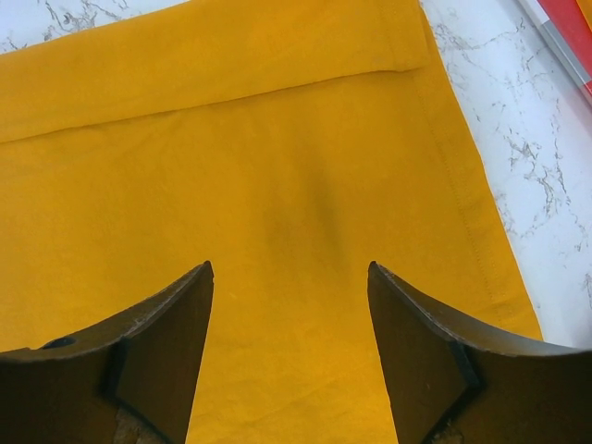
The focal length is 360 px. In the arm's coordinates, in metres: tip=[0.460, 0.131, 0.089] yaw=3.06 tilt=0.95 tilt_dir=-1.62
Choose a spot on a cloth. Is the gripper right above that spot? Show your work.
Cloth: at (284, 142)
Spot straight below the gripper: (296, 267)
Gap right in the picture ~ -0.006 m
Gap up in the picture ~ 0.076 m
Picture right, in the arm's axes = (cos(yaw), sin(yaw)) = (cos(3.06), sin(3.06)) = (-0.997, 0.082)
Picture up, in the arm's axes = (-sin(yaw), cos(yaw)) = (-0.082, -0.997)
Move = gap right * picture right + gap up * picture up = -0.006 * (-0.997, 0.082) + 0.076 * (-0.082, -0.997) = (0.000, -0.076) m
Goal = tip + move = (0.460, 0.131) + (0.000, -0.076) = (0.460, 0.055) m
Distance to move = sqrt(0.000**2 + (-0.076)**2) = 0.076 m
Lined up (within 0.02 m)? 0.076 >= 0.02, so no
